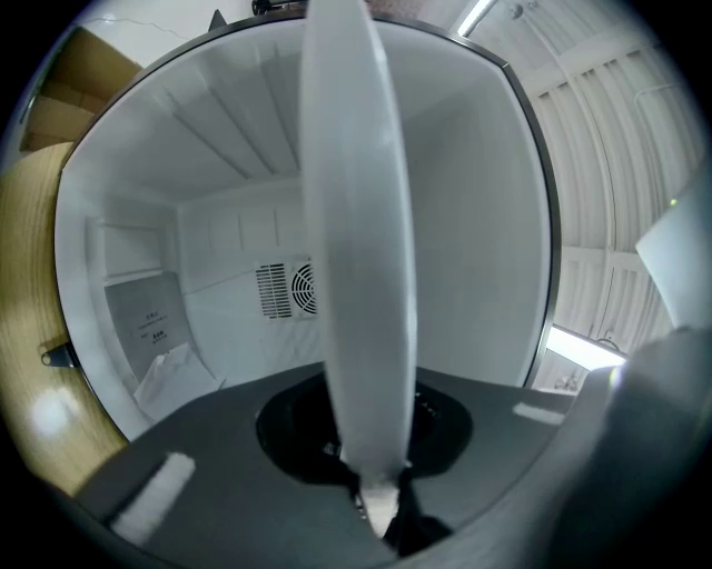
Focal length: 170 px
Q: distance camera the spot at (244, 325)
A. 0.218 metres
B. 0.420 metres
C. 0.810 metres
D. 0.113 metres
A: A. 0.218 metres
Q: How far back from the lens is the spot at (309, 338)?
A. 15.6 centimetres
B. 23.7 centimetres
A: B. 23.7 centimetres
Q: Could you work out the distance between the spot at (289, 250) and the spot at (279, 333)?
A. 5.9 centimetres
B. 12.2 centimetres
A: B. 12.2 centimetres
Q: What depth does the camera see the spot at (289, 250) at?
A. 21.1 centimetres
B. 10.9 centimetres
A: A. 21.1 centimetres
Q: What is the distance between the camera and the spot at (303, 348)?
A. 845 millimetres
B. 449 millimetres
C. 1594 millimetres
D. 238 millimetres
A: D. 238 millimetres
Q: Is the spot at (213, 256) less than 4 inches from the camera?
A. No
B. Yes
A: A. No
